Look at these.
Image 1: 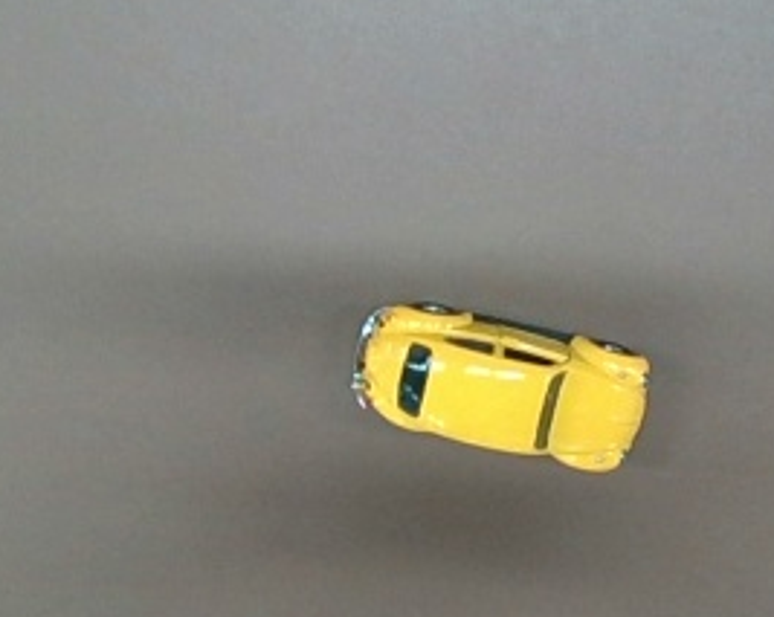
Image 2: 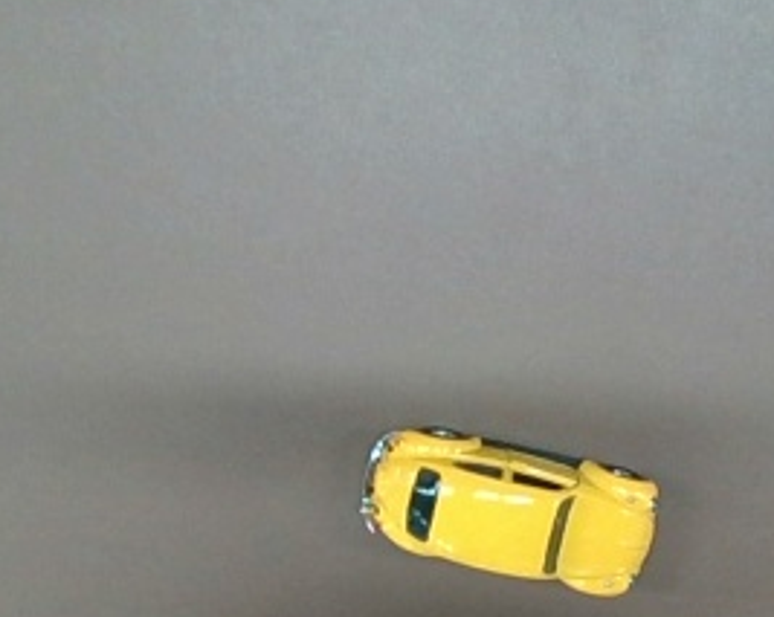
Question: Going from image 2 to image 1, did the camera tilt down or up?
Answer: Down

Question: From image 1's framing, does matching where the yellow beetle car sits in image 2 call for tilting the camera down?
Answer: No

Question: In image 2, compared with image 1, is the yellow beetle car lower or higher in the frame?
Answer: Lower

